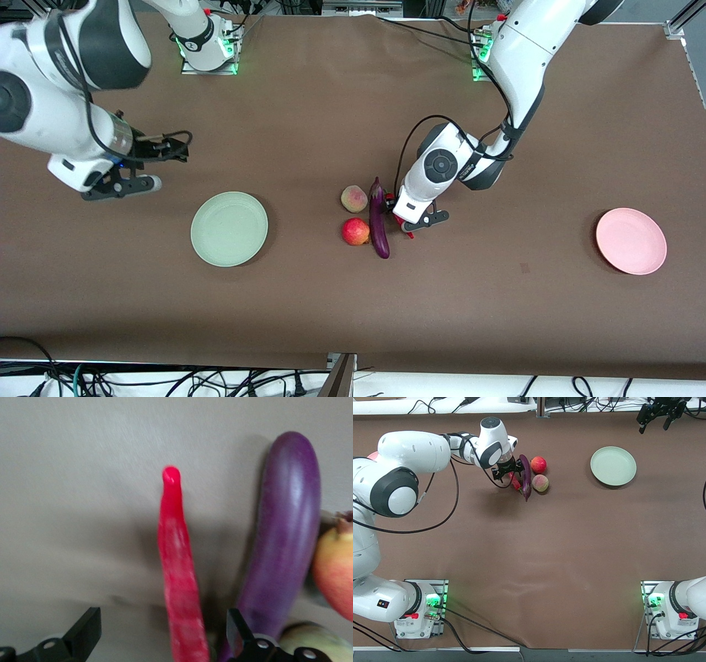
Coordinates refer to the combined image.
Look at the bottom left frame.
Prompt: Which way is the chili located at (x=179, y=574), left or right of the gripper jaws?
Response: right

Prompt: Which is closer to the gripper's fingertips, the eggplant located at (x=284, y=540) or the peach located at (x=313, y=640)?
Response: the eggplant

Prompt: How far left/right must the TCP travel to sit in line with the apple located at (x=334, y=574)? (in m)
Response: right 0.104 meters

